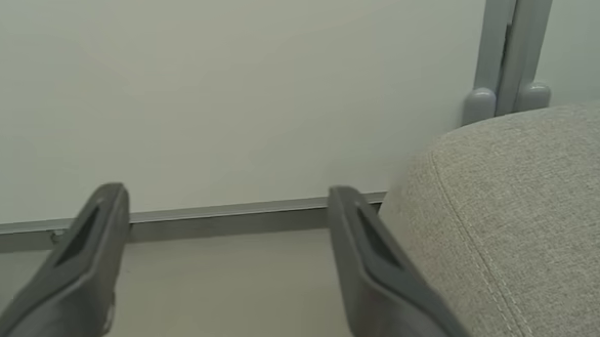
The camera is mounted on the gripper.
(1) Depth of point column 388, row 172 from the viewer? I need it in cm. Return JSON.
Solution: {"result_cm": 77.3}
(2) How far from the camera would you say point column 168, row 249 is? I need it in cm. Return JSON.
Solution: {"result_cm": 81.1}
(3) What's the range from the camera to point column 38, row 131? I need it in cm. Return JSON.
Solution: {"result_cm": 67.0}
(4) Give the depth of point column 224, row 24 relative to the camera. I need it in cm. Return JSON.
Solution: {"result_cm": 62.0}
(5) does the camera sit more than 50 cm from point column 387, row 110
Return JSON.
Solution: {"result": true}
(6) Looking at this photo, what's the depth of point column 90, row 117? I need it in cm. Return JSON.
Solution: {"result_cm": 66.7}
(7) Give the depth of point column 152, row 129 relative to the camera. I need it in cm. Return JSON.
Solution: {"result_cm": 69.0}
